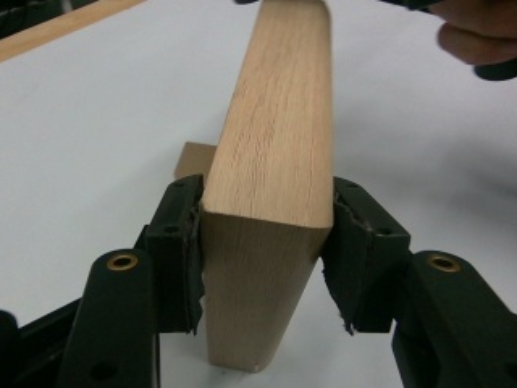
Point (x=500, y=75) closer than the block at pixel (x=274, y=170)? No.
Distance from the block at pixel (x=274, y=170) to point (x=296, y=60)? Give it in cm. Somewhere around 5.0 cm.
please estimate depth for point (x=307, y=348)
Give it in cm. Estimated at 17.6 cm.
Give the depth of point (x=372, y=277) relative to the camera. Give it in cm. Its depth is about 7.2 cm.
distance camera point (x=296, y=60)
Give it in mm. The camera is 114 mm from point (x=296, y=60).
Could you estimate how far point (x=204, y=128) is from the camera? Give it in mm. Estimated at 279 mm.
